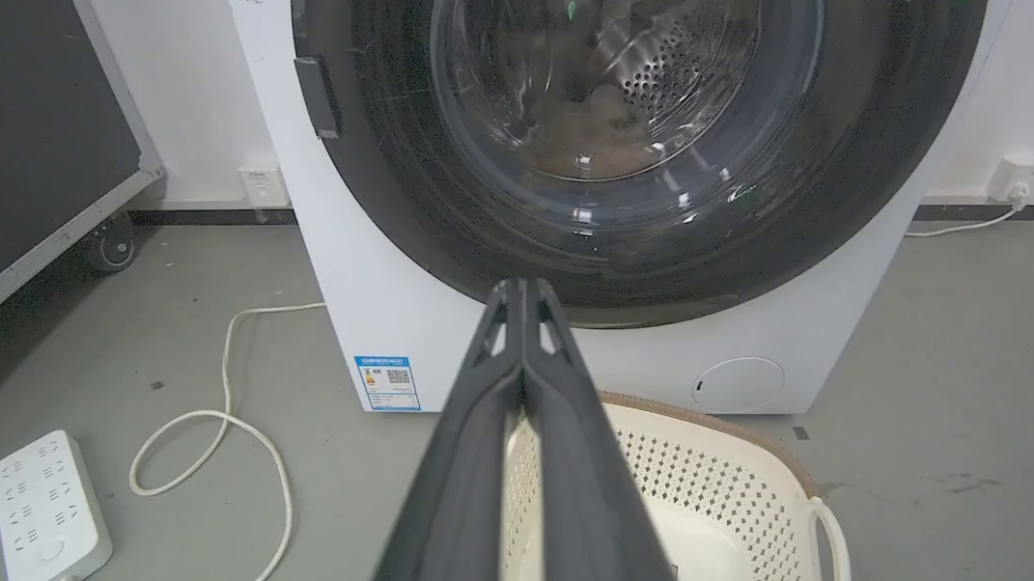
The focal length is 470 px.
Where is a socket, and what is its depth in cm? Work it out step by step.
Pixel: (1022, 167)
Opposite edges: (1007, 201), (1030, 155)
Span in pixels = sqrt((1030 - 1007)**2 + (201 - 155)**2) = 51 px
Real span ~ 11.0 cm
Distance from the camera = focal length * real span / span in pixels = 470 * 11.0 / 51 = 101.4 cm
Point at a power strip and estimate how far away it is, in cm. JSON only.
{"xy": [53, 529], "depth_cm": 54.1}
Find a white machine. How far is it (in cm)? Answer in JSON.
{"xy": [624, 112], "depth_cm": 44.3}
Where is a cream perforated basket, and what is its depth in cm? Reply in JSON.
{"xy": [731, 495], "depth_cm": 52.3}
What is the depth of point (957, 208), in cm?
104.4
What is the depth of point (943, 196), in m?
1.042
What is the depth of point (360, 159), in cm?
40.3
